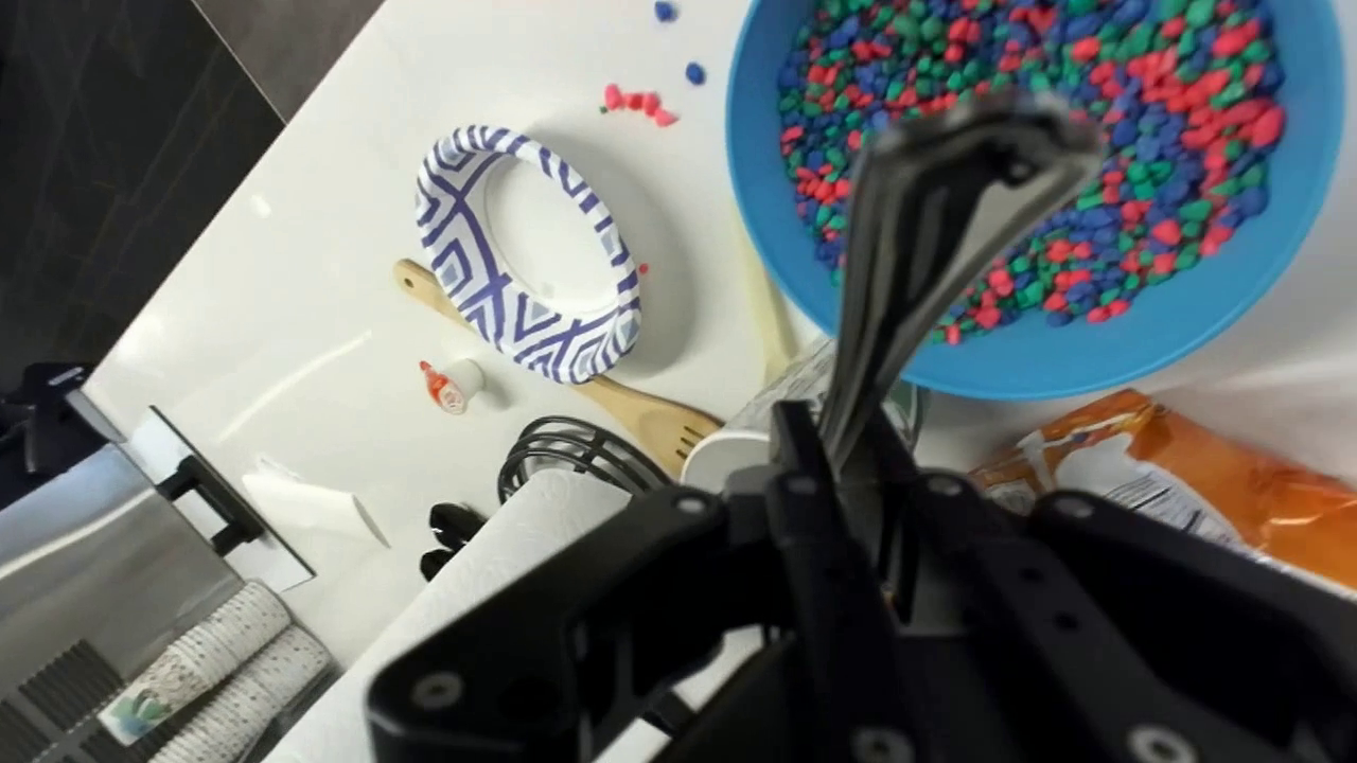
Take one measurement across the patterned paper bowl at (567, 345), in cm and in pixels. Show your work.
Real size ≈ 14.7 cm
Edge pixels: (437, 143), (617, 361)
Size in the image = √((617 − 437)² + (361 − 143)²) = 283 px
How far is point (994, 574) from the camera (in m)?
0.097
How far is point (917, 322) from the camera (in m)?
0.127
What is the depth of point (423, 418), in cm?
65.2
